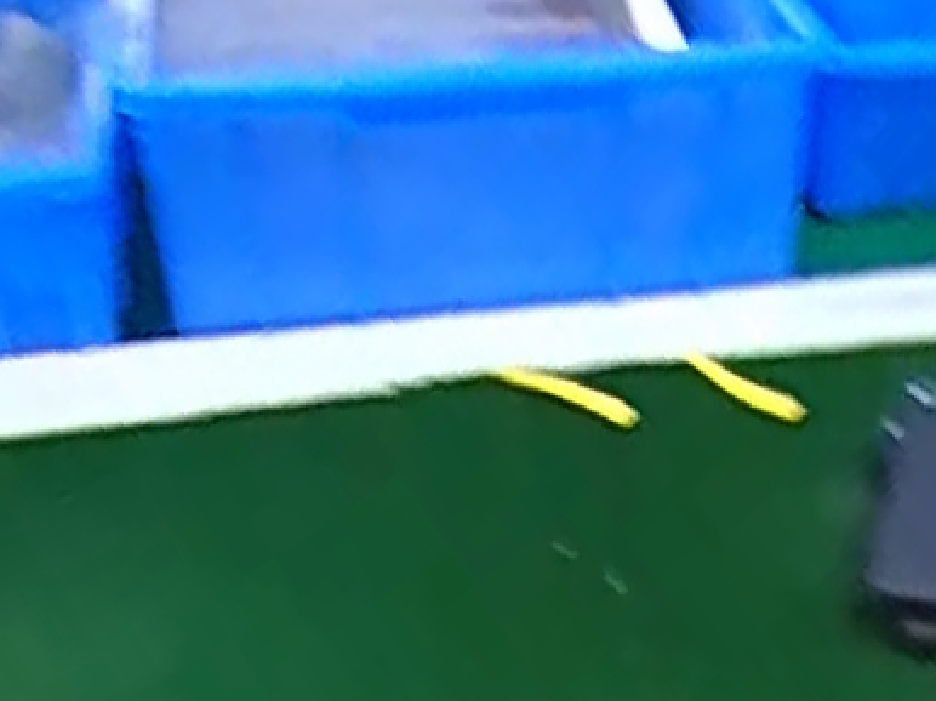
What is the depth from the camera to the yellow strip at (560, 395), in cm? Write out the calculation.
Opposite edges: (499, 371), (638, 424)
Physical size across the view: about 4.4 cm
Size in pixels = sqrt((638 - 499)^2 + (424 - 371)^2) = 149 px
Focal length: about 1650 px
Depth = focal length * physical size / size in pixels = 1650 * 4.4 / 149 = 48.7 cm
